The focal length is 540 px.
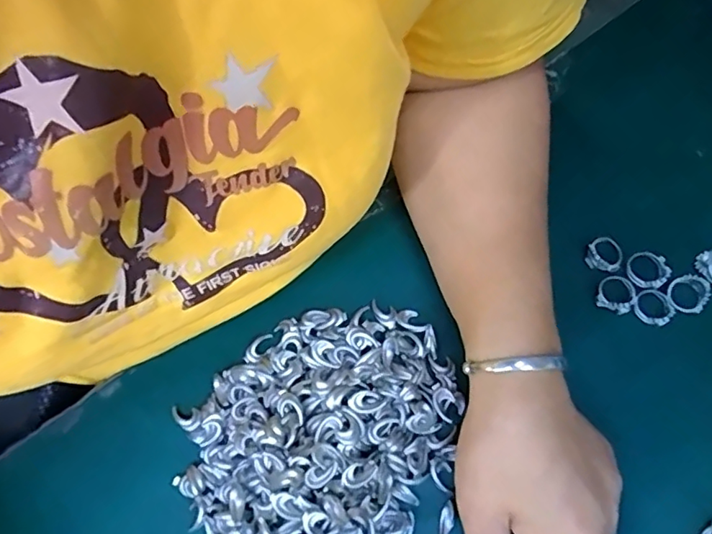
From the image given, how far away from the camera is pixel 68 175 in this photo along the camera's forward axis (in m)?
0.181

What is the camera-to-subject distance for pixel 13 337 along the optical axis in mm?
222

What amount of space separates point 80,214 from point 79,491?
0.201 m

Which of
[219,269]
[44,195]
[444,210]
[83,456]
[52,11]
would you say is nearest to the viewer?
[52,11]

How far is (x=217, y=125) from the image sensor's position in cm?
19.7

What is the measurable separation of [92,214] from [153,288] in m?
0.060

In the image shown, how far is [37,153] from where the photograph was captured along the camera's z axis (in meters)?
0.178

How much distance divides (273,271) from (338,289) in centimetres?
8.2

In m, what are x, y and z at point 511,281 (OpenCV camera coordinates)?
(0.079, 0.007, 0.270)

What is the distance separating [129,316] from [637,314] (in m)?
0.273

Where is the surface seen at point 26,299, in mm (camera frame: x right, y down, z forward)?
(-123, 12, 215)

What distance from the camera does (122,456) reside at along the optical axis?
32.1cm

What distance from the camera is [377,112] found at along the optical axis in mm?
214

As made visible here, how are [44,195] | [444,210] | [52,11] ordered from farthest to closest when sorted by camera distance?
[444,210], [44,195], [52,11]

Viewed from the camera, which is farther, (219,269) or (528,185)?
(528,185)

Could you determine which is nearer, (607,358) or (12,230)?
(12,230)

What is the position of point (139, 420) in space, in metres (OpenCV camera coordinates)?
(-0.122, 0.087, 0.323)

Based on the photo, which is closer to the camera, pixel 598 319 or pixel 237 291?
pixel 237 291

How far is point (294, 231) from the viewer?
0.802ft

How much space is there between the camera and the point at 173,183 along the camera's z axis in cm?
21.3

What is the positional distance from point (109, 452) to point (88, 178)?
200mm

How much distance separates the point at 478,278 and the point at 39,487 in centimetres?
26.8

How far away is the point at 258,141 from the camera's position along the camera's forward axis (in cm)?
20.5
